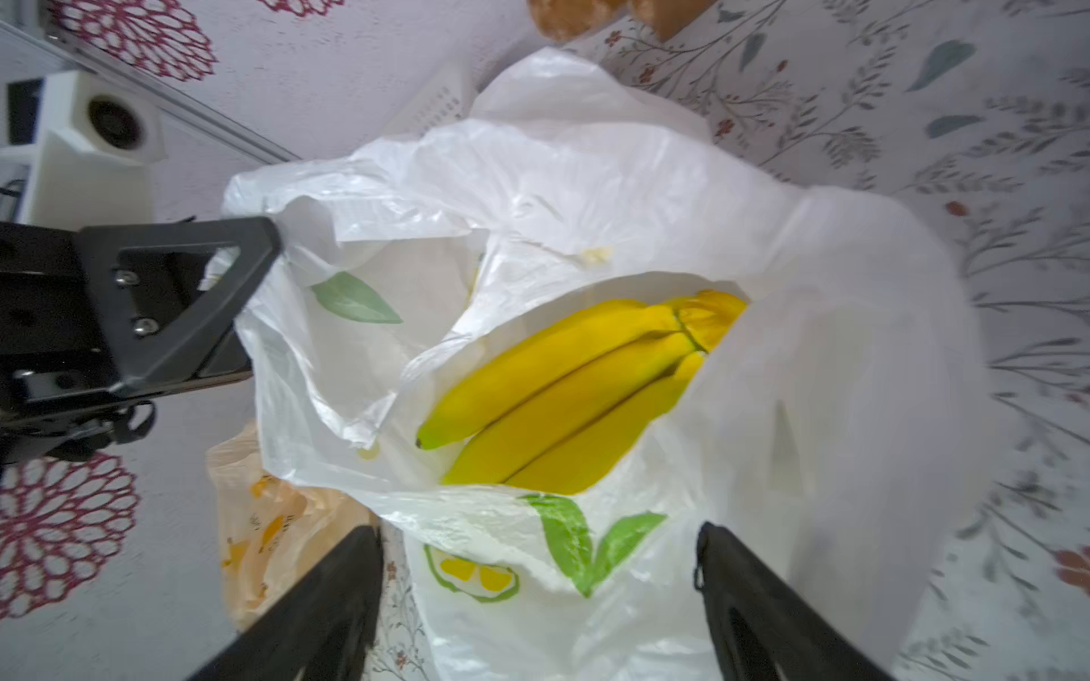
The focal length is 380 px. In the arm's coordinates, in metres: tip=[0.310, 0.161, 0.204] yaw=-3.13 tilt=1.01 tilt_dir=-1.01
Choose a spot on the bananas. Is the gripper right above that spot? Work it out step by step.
Bananas: at (566, 388)
Spot straight below the gripper: (744, 510)
Gap right in the image ≈ -0.057 m
Gap up in the image ≈ 0.061 m
Image right, in the arm's axes = (cos(yaw), sin(yaw)) = (cos(-3.13), sin(-3.13)) = (-1.000, -0.012)
Image up, in the arm's axes = (-sin(yaw), cos(yaw)) = (0.012, -1.000)
Move = gap right · image right + gap up · image up = -0.057 · (-1.000, -0.012) + 0.061 · (0.012, -1.000) = (0.058, -0.060) m
New position = tip + move = (0.310, 0.161) + (0.058, -0.060) = (0.368, 0.101) m
Distance to move = √(0.058² + (-0.060)²) = 0.083 m
Lined up (within 0.02 m)? 0.083 ≥ 0.02, so no
